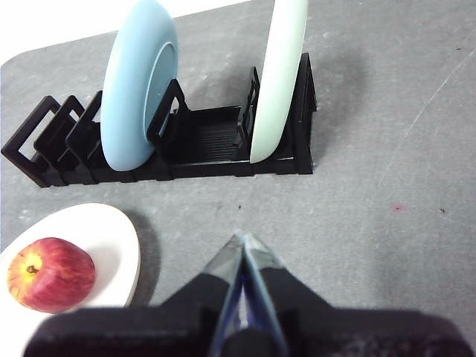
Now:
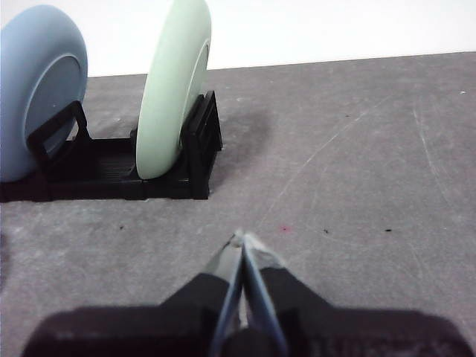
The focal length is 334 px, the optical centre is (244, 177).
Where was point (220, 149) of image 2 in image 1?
[315, 110]
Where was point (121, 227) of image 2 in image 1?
[240, 207]
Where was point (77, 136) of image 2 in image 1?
[179, 111]
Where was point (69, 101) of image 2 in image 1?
[168, 82]
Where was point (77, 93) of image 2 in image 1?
[173, 71]
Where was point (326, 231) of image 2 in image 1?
[442, 210]
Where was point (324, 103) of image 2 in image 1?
[429, 30]
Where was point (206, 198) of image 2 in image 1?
[311, 172]
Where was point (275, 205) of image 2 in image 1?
[384, 179]
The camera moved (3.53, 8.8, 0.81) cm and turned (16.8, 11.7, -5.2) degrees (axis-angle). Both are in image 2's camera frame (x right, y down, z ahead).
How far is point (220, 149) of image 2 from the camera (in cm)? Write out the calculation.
In image 1: (315, 110)
Lens distortion: small
Without the rotation = (315, 110) rotated by (-16.8, -11.7, 5.2) degrees = (246, 213)
Shift in y = 213 - 149 = 64 px
Pixels from centre = 213 - 177 = 36 px
Depth = (focal length * move down - pixels from centre * move ahead) / shift = (334 * 8.8 - 36 * 0.81) / 64 = (2939.2 - 29.16) / 64 = 2910.04 / 64 = 45.5 cm
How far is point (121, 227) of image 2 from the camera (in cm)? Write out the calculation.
In image 1: (240, 207)
Lens distortion: small
Without the rotation = (240, 207) rotated by (-16.8, -11.7, 5.2) degrees = (159, 310)
Shift in y = 310 - 227 = 83 px
Pixels from centre = 310 - 177 = 133 px
Depth = (focal length * move down - pixels from centre * move ahead) / shift = (334 * 8.8 - 133 * 0.81) / 83 = (2939.2 - 107.73) / 83 = 2831.47 / 83 = 34.1 cm
